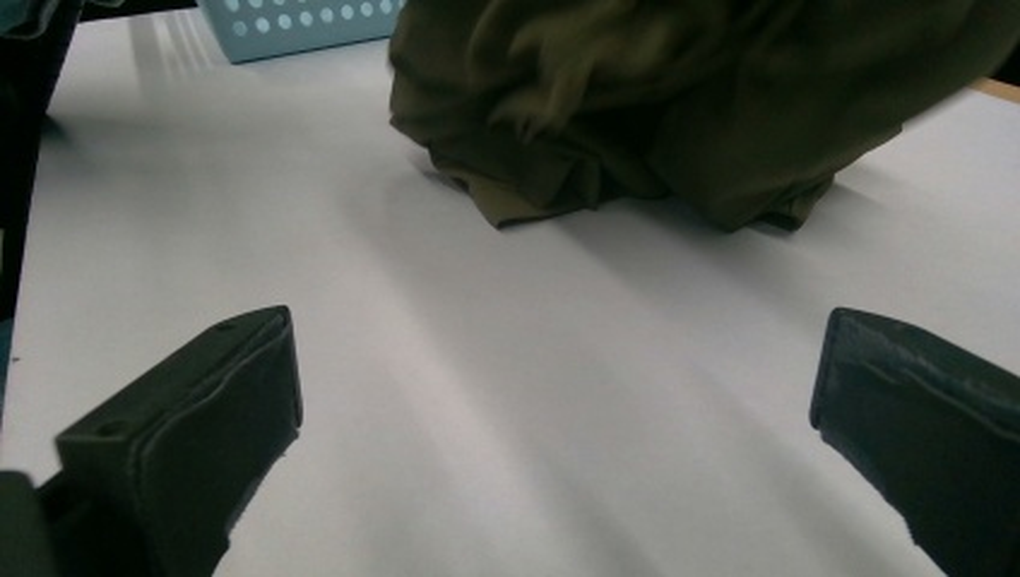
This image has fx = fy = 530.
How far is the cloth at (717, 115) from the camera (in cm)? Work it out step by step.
Actual size ~ 19.3 cm
Edge pixels: (390, 115), (915, 115)
Apparent size = 915 - 390 = 525 px
Depth = focal length * actual size / apparent size = 530 * 19.3 / 525 = 19.5 cm
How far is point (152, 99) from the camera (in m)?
0.323
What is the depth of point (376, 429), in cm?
15.5
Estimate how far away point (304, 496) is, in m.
0.140
